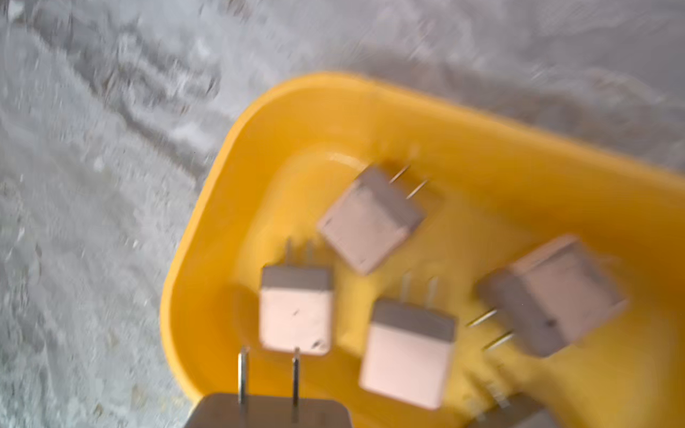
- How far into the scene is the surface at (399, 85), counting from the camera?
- 9.8 in
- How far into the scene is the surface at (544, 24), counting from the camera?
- 9.8 in
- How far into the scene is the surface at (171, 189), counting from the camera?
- 9.7 in
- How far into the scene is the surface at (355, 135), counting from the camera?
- 8.6 in
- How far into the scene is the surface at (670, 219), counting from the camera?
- 6.9 in
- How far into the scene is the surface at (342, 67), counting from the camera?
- 10.0 in
